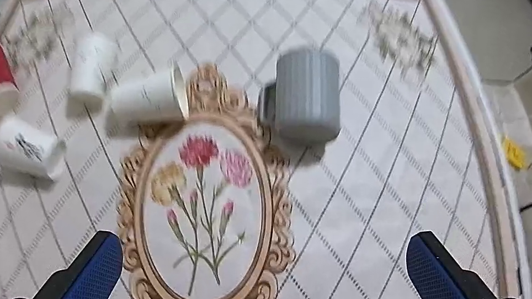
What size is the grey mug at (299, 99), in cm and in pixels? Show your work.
Physical size: about 11.3 cm
Edges: (299, 48), (299, 141)
Size in pixels = 141 - 48 = 93 px
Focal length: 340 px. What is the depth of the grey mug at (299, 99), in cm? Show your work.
Depth = focal length * physical size / size in pixels = 340 * 11.3 / 93 = 41.3 cm
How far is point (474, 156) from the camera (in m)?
0.46
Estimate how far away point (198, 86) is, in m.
0.46
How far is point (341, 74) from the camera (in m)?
0.49
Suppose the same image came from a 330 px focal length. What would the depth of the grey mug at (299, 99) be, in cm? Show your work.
Depth = focal length * physical size / size in pixels = 330 * 11.3 / 93 = 40.1 cm
